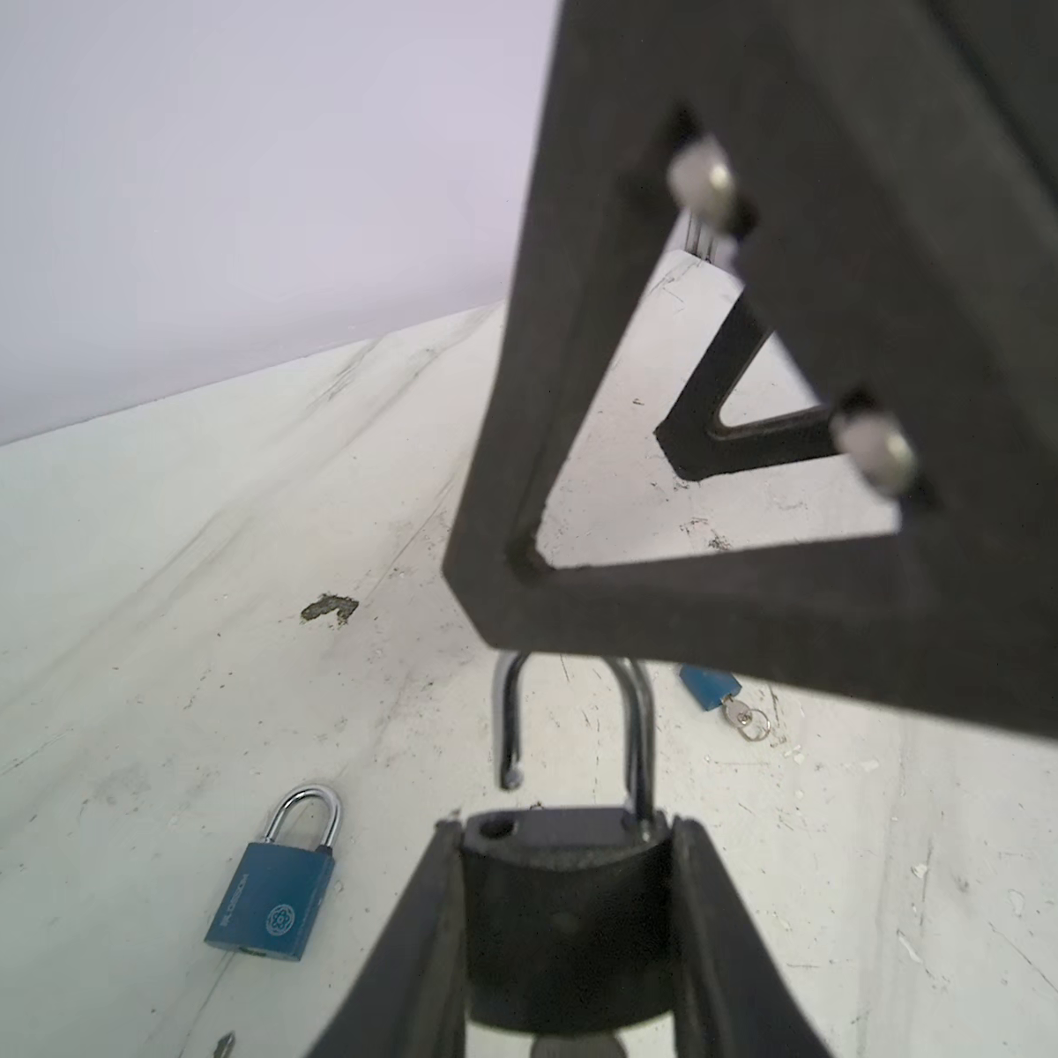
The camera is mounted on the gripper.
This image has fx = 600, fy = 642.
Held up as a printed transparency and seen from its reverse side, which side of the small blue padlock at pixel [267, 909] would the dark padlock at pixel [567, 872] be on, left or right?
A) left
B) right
A
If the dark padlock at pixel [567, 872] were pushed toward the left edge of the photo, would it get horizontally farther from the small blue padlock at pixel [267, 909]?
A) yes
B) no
B
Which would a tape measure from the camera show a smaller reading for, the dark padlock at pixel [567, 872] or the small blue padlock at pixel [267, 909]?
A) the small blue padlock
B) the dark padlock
B
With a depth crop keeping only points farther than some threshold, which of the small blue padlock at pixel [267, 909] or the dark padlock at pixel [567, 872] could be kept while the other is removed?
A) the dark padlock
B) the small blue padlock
B
